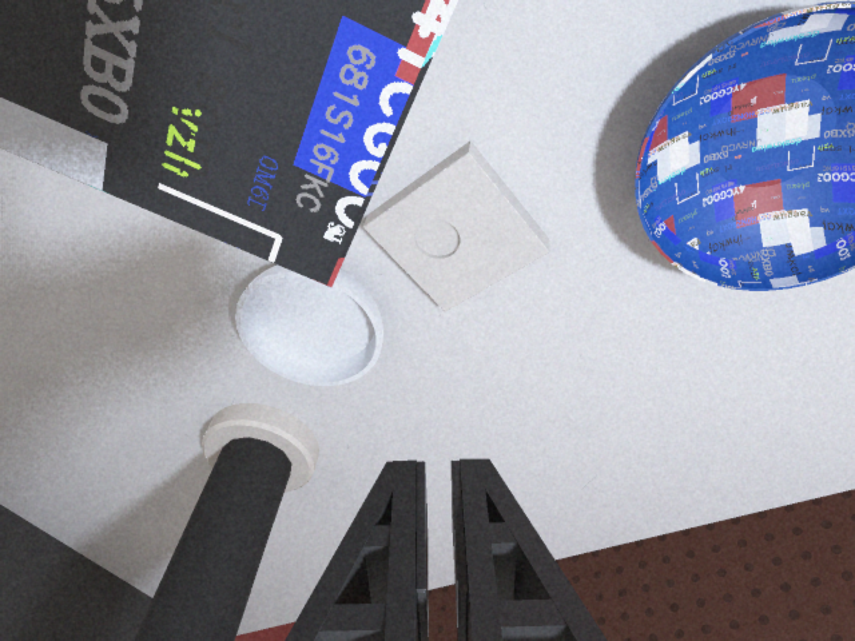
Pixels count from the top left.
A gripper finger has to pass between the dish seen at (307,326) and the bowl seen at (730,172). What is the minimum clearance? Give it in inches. 6
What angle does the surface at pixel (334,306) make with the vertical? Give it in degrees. 90
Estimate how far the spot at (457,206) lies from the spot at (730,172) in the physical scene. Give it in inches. 6
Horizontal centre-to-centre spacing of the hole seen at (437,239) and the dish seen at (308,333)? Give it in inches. 4
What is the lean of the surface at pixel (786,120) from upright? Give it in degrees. 90
